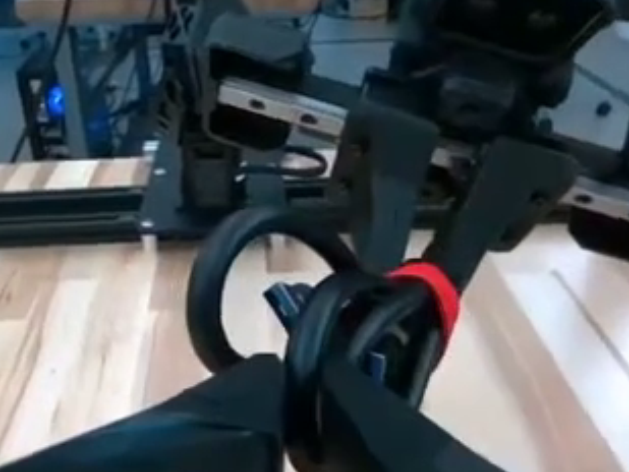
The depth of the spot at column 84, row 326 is 450 mm.
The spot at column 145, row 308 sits 472 mm from the camera.
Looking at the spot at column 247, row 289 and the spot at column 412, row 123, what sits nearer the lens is the spot at column 412, row 123.
